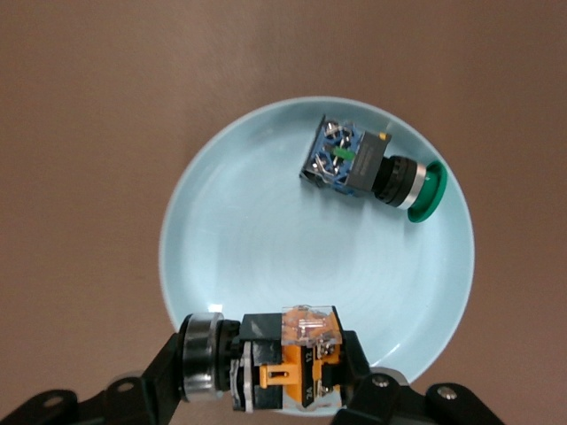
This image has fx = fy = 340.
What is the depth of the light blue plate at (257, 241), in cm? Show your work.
True size: about 18.0 cm
Opposite edges: (174, 192), (473, 263)
Size in the image = sqrt((473 - 174)^2 + (263 - 192)^2) = 307 px
Distance = focal length * true size / size in the image = 340 * 18.0 / 307 = 19.9 cm
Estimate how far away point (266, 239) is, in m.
0.21
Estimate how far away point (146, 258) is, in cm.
20.7
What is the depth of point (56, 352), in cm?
20.2
